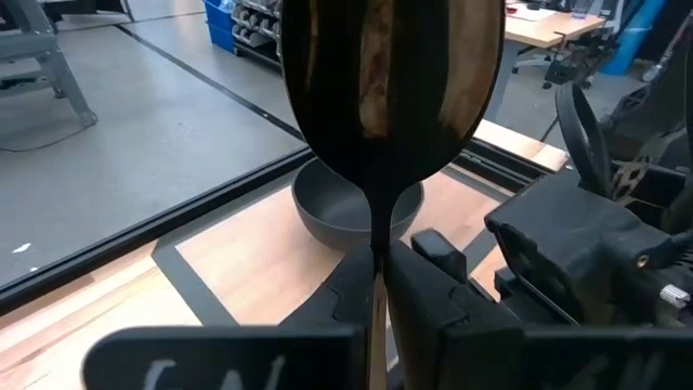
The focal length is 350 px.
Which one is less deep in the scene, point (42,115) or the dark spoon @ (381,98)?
The dark spoon @ (381,98)

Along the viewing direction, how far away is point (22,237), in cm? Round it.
152 centimetres

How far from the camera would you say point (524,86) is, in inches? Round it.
116 inches

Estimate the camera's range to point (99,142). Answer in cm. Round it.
212 centimetres

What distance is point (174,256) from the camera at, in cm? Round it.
41 centimetres

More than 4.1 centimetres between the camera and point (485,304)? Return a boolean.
True

